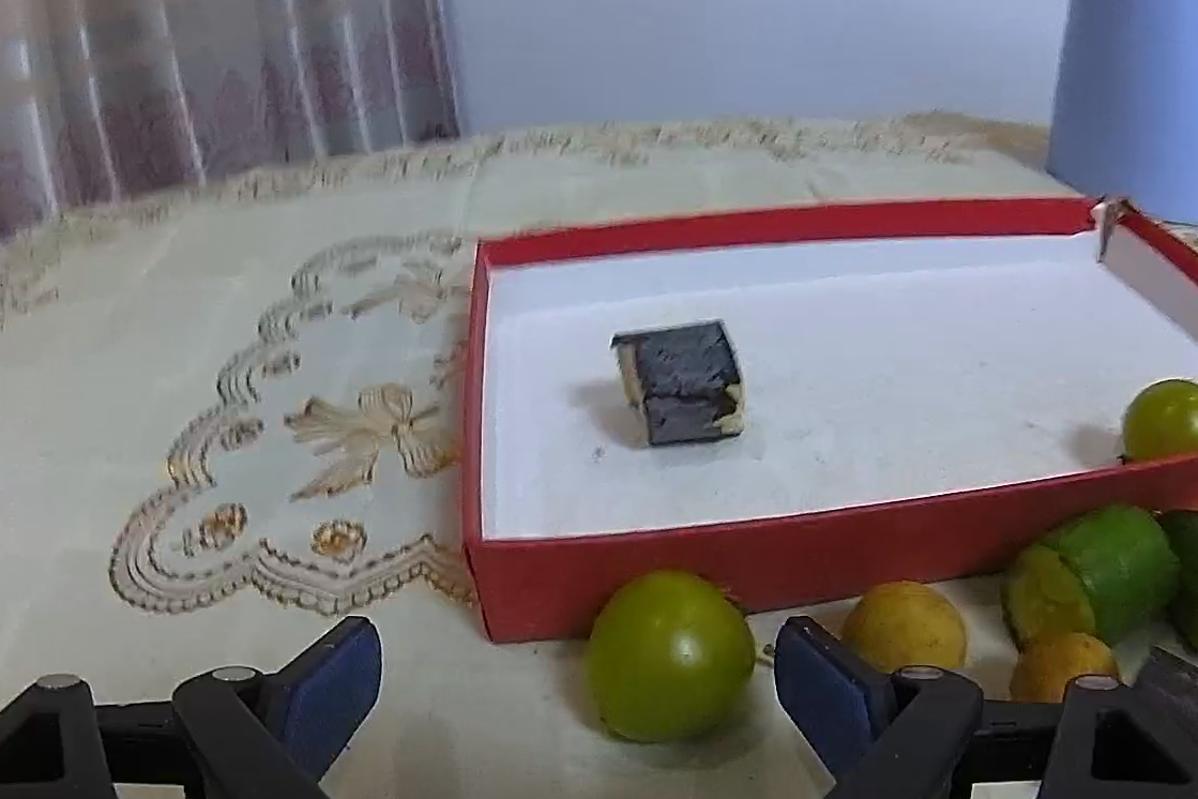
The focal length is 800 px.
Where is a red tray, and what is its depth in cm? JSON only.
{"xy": [801, 546], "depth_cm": 17.2}
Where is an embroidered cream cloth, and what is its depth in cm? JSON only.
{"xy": [105, 423], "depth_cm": 29.3}
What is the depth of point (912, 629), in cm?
15.2
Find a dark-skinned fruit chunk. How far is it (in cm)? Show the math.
Location: (680, 380)
Edges: (671, 327), (688, 445)
Apparent size = sqrt((688 - 671)^2 + (445 - 327)^2) = 119 px
Actual size ≈ 3.5 cm
Distance from the camera = focal length * actual size / apparent size = 800 * 3.5 / 119 = 23.5 cm
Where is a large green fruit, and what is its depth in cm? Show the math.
Location: (672, 653)
Edges: (670, 571), (670, 743)
Apparent size = 743 - 571 = 172 px
Actual size ≈ 3.5 cm
Distance from the camera = focal length * actual size / apparent size = 800 * 3.5 / 172 = 16.3 cm
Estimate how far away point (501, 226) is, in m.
0.430
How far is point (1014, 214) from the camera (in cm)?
32.8
